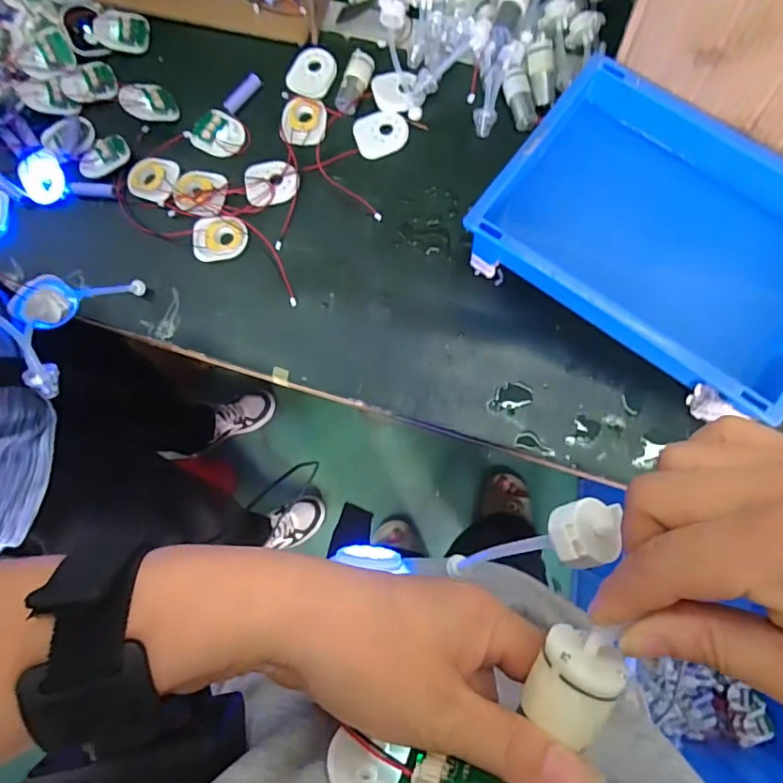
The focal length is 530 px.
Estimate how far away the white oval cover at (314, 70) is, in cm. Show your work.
Opposite edges: (323, 48), (297, 95)
Real size ≈ 6.1 cm
Size in pixels = √((323 - 297)² + (95 - 48)²) = 54 px
Depth = focal length × real size / size in pixels = 530 × 6.1 / 54 = 59.9 cm
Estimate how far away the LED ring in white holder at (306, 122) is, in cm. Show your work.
Opposite edges: (302, 97), (302, 147)
Real size ≈ 5.5 cm
Size in pixels = 147 - 97 = 50 px
Depth = focal length × real size / size in pixels = 530 × 5.5 / 50 = 58.3 cm
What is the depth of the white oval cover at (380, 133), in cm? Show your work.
Opposite edges: (352, 133), (409, 133)
Real size ≈ 6.2 cm
Size in pixels = 409 - 352 = 57 px
Depth = focal length × real size / size in pixels = 530 × 6.2 / 57 = 57.6 cm
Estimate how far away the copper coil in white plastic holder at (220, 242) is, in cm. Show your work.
Opposite edges: (191, 239), (248, 239)
Real size ≈ 6.1 cm
Size in pixels = 248 - 191 = 57 px
Depth = focal length × real size / size in pixels = 530 × 6.1 / 57 = 56.7 cm
